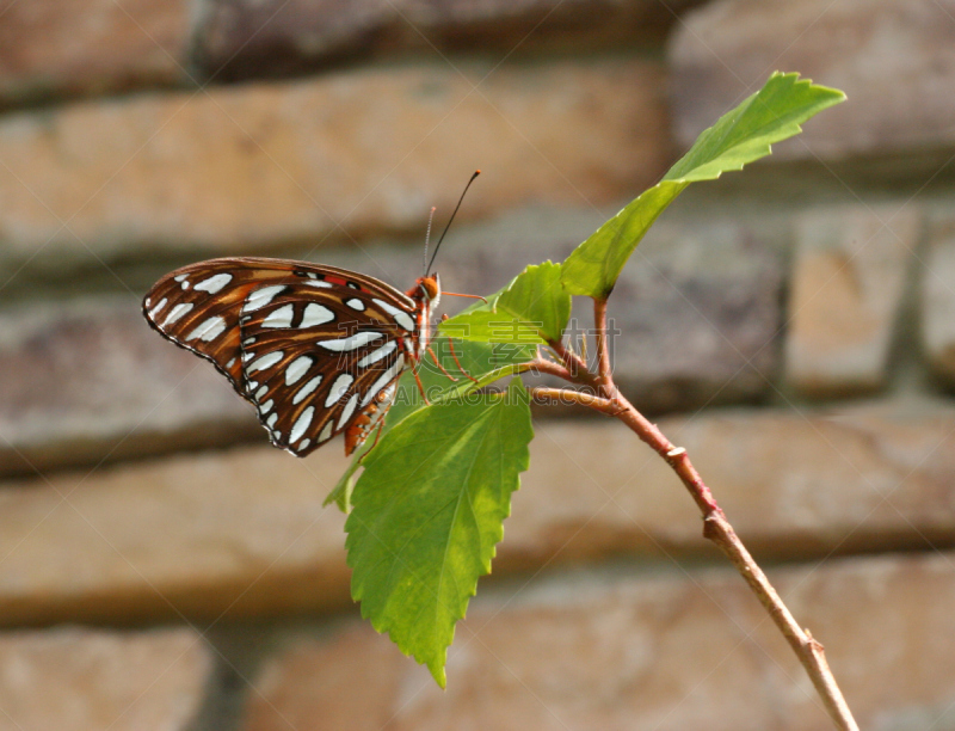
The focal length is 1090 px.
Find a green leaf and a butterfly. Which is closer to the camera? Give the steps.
Green leaf: pixel (436, 517), depth ≈ 11.8 cm
Butterfly: pixel (299, 341), depth ≈ 16.2 cm
Compare the depths: 11.8 < 16.2
Closer: green leaf
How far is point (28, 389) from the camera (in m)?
0.197
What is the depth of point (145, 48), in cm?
20.5
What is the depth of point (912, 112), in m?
0.177
